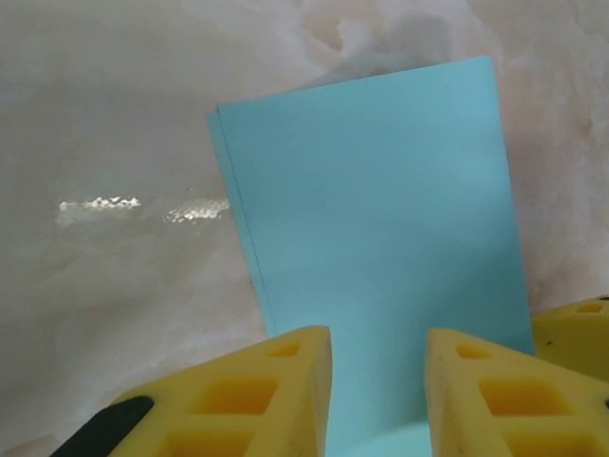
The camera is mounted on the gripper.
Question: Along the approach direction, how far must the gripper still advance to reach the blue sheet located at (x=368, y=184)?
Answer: Looks like 5.1cm.

